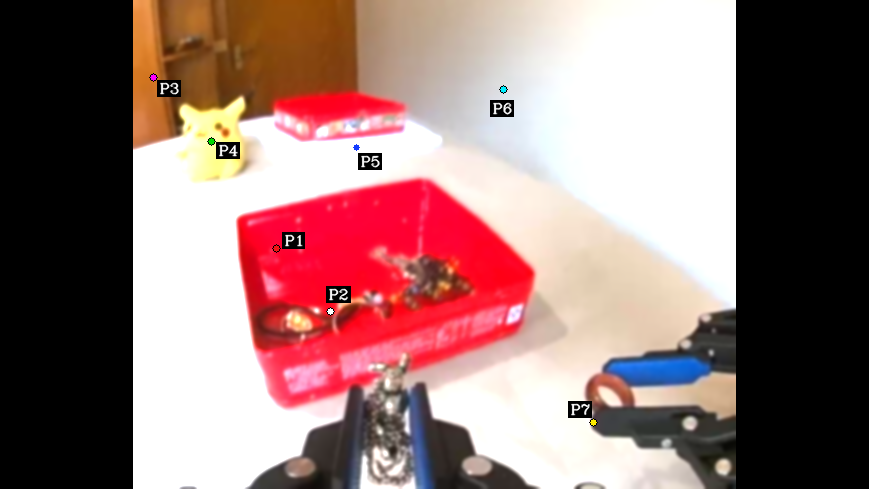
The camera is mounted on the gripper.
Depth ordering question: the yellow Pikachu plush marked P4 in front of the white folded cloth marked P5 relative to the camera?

yes

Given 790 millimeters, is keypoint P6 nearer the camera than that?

no

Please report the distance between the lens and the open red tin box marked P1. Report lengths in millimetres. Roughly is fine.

430 millimeters

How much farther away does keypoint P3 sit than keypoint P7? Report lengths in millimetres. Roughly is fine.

1276 millimeters

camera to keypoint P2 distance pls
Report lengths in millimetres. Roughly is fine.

360 millimeters

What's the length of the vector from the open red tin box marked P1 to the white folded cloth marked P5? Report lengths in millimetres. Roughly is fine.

361 millimeters

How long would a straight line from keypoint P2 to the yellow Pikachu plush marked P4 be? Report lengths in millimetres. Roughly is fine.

441 millimeters

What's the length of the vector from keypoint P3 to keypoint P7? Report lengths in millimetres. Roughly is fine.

2204 millimeters

